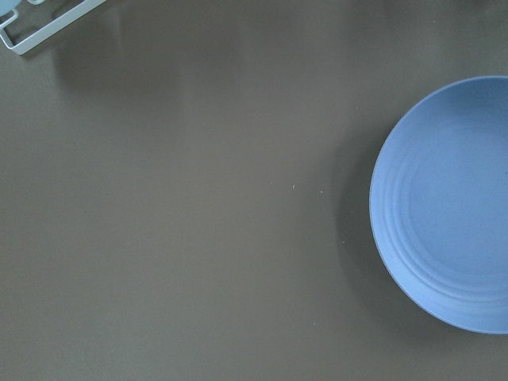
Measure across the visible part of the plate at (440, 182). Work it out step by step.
Physical size ≈ 19.9 cm
Opposite edges: (438, 90), (438, 317)
Apparent size = 317 - 90 = 227 px
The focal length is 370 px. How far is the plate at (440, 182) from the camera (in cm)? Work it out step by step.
Distance from the camera = focal length · physical size / apparent size = 370 · 19.9 / 227 = 32.4 cm
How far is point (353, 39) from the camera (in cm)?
35.5
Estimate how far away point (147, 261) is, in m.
0.352
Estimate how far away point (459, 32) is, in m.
0.355
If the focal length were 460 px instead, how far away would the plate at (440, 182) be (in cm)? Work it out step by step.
Distance from the camera = focal length · physical size / apparent size = 460 · 19.9 / 227 = 40.3 cm
